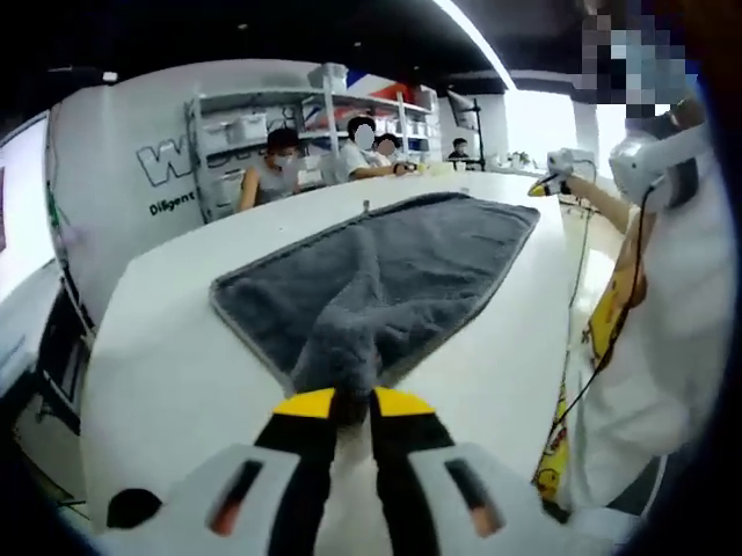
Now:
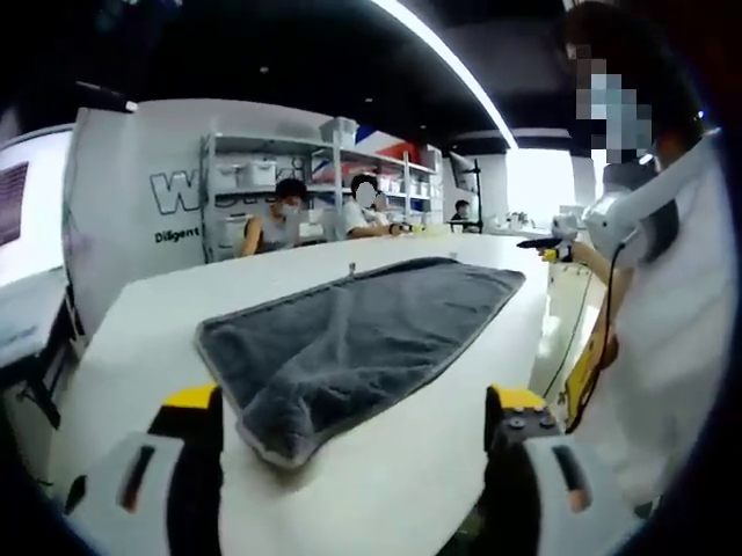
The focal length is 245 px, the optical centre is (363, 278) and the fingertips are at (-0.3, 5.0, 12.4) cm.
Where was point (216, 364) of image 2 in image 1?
[240, 323]
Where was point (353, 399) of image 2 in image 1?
[410, 336]
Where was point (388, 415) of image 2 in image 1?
[443, 351]
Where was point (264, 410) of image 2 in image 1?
[319, 367]
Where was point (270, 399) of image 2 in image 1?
[323, 351]
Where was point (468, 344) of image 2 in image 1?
[503, 276]
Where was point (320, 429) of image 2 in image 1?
[379, 376]
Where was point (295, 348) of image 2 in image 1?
[326, 291]
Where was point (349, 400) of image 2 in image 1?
[407, 338]
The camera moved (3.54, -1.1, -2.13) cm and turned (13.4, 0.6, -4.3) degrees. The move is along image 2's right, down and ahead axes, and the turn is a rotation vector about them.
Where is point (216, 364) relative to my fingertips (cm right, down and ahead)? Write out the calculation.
Match in image 1: (240, 323)
Lens distortion: too large to triangulate
Estimated depth ~ 23.5 cm
Right of the camera ~ -17.2 cm
Down from the camera ~ 10.0 cm
Offset = (right, down, depth) - fingertips = (-17.2, 10.0, 23.5) - (-0.3, 5.0, 12.4) = (-16.9, 5.0, 11.1) cm
Is that point where the fingertips would close? no
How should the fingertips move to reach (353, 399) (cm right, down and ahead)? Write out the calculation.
Match in image 1: (410, 336)
Lens distortion: small
With the camera's turn undone = (410, 336) rotated by (-13.4, -0.6, 4.3) degrees = (404, 405)
Disparity in x = 404 - 353 = 51 px
Pixels from centre = 404 - 363 = 41 px
Depth = (focal length * move right - pixels from centre * move ahead) / disparity = (245 * 3.54 - 41 * (-2.13)) / 51 = (867.3 - (-87.33)) / 51 = 954.63 / 51 = 18.7 cm
Right of the camera ~ -0.9 cm
Down from the camera ~ 10.1 cm
Offset = (right, down, depth) - fingertips = (-0.9, 10.1, 18.7) - (-0.3, 5.0, 12.4) = (-0.6, 5.1, 6.3) cm
Is that point where the fingertips would close? no
